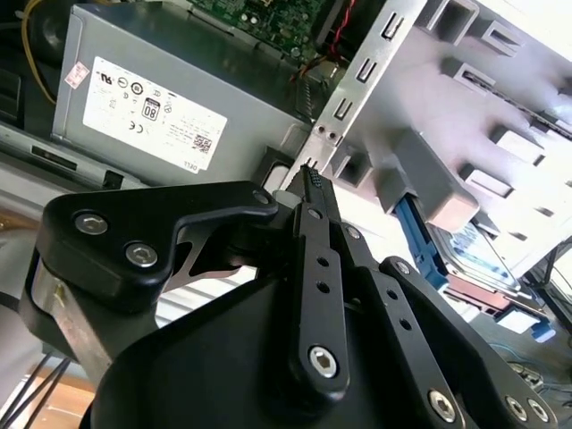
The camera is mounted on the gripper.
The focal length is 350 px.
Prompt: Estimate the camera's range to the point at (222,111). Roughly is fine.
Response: Around 20 centimetres.

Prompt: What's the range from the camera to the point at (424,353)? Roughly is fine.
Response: About 8 centimetres from the camera.

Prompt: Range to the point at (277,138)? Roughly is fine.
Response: Around 21 centimetres.

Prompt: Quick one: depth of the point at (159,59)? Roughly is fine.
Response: Roughly 19 centimetres.

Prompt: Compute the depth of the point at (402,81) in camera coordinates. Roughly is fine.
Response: About 33 centimetres from the camera.

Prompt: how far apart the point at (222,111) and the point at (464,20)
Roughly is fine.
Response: About 21 centimetres.

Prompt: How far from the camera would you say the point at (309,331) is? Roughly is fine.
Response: About 7 centimetres from the camera.

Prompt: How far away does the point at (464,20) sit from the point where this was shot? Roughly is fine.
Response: I'd estimate 28 centimetres.

